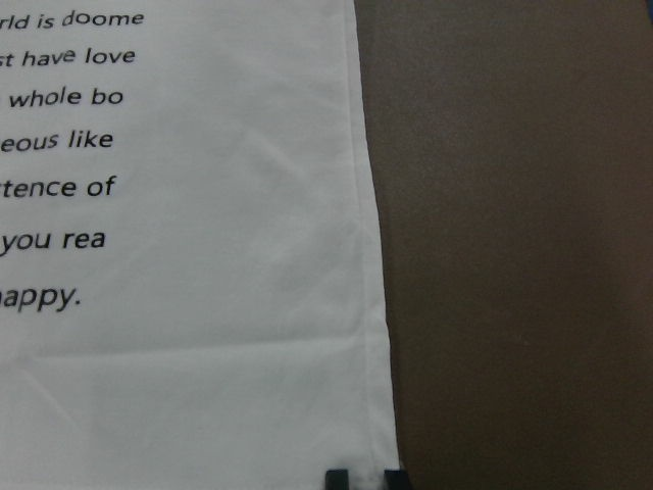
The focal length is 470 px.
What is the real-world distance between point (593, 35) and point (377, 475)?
0.214 meters

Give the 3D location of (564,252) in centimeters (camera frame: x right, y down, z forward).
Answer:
(9.1, 0.4, 18.2)

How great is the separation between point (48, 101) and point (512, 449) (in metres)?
0.232

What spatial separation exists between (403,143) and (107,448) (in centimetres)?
15.9

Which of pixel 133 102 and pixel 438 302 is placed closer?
pixel 438 302

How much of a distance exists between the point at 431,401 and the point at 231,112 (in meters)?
0.142

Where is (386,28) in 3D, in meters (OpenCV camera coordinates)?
(0.027, -0.101, 0.222)

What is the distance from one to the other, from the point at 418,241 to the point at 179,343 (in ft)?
0.318

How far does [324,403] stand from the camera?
0.160 meters

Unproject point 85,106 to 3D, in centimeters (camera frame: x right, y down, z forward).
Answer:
(-10.6, -6.0, 20.6)

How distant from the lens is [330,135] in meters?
0.200

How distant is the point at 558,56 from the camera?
215 millimetres

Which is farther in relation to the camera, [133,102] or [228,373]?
[133,102]

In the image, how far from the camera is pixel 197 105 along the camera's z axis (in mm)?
206

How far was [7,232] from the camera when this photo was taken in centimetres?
18.5

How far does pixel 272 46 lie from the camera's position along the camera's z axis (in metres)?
0.218

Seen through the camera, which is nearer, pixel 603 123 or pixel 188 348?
pixel 188 348

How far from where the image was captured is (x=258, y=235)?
0.183m

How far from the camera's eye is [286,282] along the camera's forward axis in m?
0.176

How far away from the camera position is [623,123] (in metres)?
0.203

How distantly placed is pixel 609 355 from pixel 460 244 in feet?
0.213
